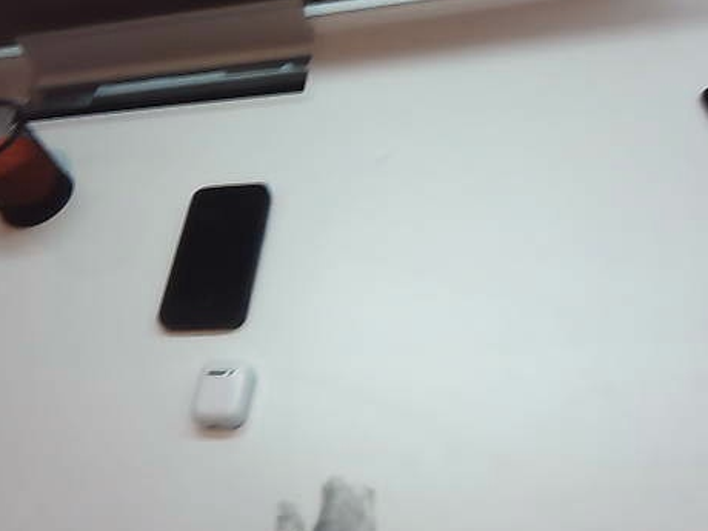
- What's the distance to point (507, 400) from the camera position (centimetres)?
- around 50.4 cm
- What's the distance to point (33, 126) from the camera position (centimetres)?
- around 87.1 cm
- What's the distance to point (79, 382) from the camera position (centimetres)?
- around 61.2 cm
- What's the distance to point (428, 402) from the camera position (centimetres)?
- around 51.8 cm
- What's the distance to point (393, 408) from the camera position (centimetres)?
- around 52.3 cm
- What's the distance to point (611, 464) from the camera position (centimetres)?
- around 45.9 cm
